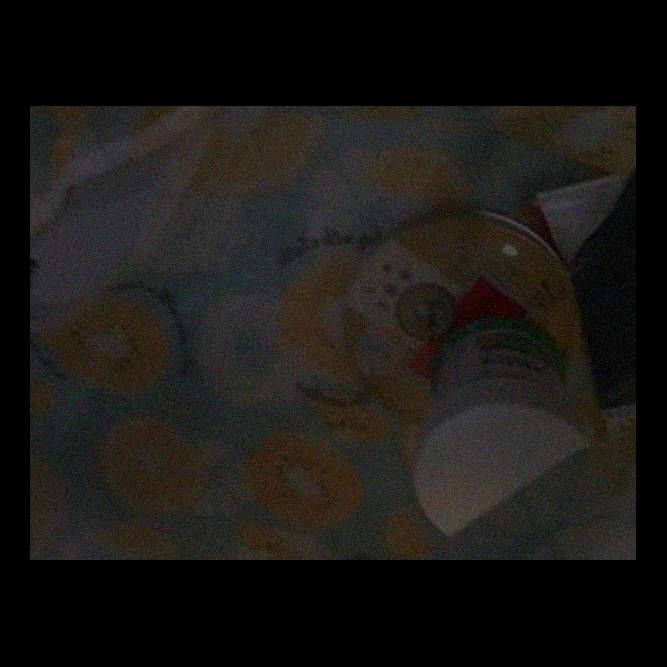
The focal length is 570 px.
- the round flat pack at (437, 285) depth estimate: 17 centimeters
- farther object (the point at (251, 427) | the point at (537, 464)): the point at (251, 427)
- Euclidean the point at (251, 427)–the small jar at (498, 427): 13 centimeters
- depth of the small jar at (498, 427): 12 centimeters
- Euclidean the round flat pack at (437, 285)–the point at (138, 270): 11 centimeters
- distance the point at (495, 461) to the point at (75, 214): 17 centimeters
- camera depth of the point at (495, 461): 12 centimeters
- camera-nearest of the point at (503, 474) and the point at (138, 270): the point at (503, 474)
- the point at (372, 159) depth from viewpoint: 18 centimeters
